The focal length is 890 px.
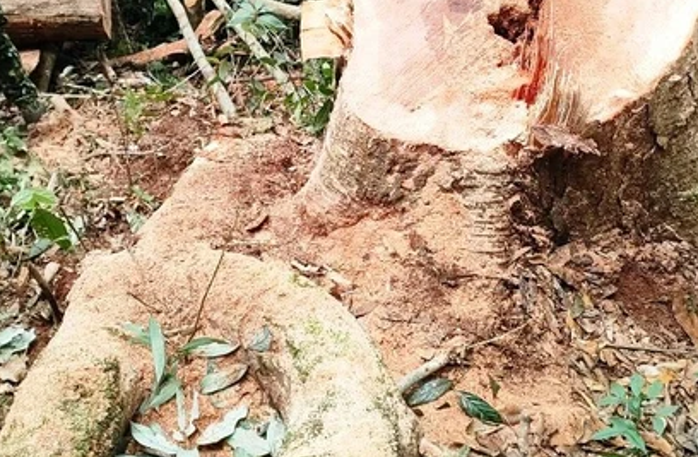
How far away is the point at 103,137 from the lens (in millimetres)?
4486

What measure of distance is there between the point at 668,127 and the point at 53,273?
220 cm

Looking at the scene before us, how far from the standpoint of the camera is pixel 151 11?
5887 millimetres

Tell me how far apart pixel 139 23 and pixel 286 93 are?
178 cm

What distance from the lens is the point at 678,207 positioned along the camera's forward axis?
2.89 metres

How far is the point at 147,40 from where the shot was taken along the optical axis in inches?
229

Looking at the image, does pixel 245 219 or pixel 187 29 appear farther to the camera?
pixel 187 29

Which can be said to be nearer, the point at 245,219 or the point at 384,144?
the point at 384,144

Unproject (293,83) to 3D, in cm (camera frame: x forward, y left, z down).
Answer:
(488, 31, -81)

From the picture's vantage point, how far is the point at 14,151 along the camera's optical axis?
424 cm

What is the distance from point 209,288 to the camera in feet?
9.14

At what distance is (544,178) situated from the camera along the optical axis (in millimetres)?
2793

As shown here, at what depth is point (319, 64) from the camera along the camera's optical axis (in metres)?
4.29

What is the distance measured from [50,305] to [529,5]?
1.94 m

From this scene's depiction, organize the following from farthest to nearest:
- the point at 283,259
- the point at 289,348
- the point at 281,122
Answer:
the point at 281,122, the point at 283,259, the point at 289,348

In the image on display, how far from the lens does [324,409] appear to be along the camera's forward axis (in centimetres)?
230

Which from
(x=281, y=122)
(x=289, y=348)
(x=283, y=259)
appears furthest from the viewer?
(x=281, y=122)

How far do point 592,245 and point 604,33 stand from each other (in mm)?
701

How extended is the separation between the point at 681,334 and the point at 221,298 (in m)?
1.50

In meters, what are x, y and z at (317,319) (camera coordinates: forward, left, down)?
(2.58, 0.09, 0.26)

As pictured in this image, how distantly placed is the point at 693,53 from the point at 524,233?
74 centimetres

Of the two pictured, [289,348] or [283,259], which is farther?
[283,259]

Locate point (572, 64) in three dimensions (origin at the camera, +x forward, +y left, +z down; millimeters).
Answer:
(2732, -697, -514)
